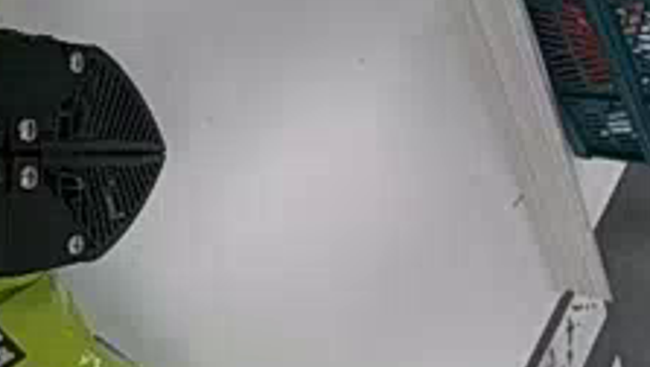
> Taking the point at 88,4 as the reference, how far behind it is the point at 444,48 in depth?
The point at 444,48 sits 0.16 m further back.
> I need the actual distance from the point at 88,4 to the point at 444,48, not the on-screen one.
The distance is about 0.23 m.
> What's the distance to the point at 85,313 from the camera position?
Its depth is about 0.25 m.
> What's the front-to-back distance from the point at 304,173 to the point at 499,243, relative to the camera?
Approximately 0.16 m.
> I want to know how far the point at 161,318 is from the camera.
It's 0.28 m away.
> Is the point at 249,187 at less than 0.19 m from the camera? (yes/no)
No
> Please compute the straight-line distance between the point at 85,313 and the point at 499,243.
Close to 0.32 m.
